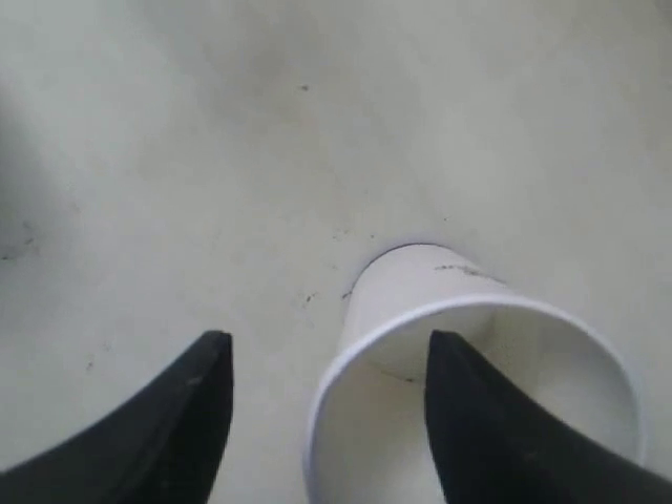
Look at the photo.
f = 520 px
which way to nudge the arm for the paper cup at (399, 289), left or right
Right

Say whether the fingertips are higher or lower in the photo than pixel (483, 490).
Higher

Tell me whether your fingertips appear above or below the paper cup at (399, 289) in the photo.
Below

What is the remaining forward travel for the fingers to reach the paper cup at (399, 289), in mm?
Approximately 14 mm

